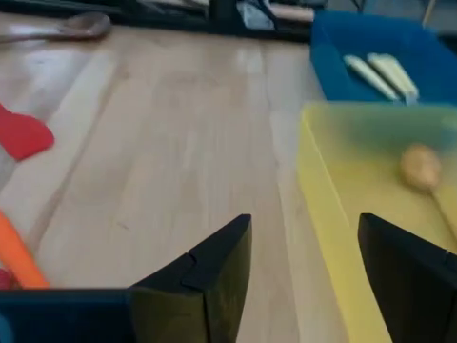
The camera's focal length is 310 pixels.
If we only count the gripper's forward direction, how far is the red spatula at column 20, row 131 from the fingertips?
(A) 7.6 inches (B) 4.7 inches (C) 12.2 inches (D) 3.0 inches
(A)
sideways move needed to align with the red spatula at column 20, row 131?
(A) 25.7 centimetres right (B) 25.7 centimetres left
(B)
